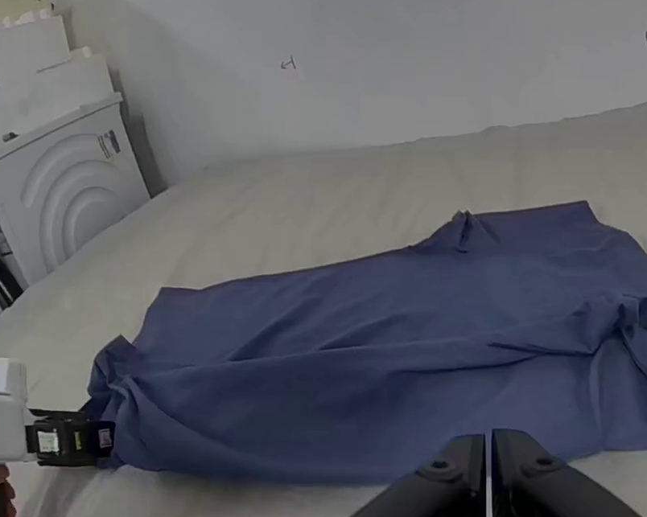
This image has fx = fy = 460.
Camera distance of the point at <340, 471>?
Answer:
32.3 cm
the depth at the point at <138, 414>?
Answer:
43.6 cm
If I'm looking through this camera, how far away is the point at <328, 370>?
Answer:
42.4 cm
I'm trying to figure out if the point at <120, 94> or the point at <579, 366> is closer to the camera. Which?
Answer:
the point at <579, 366>
